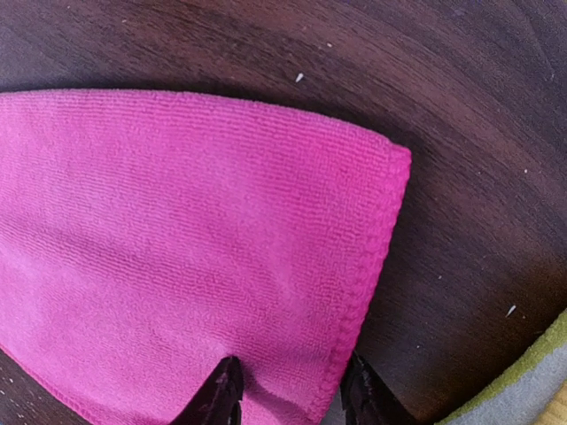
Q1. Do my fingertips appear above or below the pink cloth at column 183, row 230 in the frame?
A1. below

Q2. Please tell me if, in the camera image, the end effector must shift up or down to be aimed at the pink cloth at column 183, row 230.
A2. up

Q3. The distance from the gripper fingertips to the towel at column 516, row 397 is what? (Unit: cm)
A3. 8.1

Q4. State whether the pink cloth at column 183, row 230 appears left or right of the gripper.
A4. left

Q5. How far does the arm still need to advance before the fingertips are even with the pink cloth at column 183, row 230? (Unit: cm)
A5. 1.1

